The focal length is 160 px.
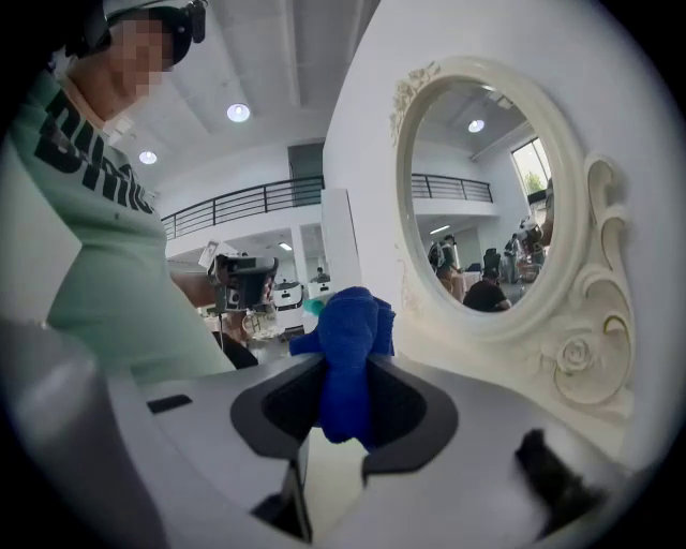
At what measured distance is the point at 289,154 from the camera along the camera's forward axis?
12.034ft

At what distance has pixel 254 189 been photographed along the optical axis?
3568 millimetres

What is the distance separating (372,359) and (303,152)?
5034 mm

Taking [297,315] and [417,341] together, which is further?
[297,315]

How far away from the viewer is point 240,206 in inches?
140.07

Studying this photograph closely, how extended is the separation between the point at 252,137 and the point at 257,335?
476.2 centimetres

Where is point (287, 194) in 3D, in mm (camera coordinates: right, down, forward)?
(-1443, -1990, 3688)

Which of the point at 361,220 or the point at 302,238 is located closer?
the point at 361,220

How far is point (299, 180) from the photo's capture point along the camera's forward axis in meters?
3.71

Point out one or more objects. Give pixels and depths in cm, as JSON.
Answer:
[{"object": "blue cloth", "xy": [351, 327], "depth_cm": 10.0}]

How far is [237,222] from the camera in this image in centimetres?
348.8

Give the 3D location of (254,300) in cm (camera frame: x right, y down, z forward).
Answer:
(-19.9, 5.9, 32.4)

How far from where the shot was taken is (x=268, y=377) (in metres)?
0.07

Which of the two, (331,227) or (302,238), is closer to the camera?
(331,227)

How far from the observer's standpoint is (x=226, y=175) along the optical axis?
11.217 feet

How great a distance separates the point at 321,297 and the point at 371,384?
1494 mm

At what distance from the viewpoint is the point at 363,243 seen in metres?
1.28

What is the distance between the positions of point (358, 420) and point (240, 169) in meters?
5.28
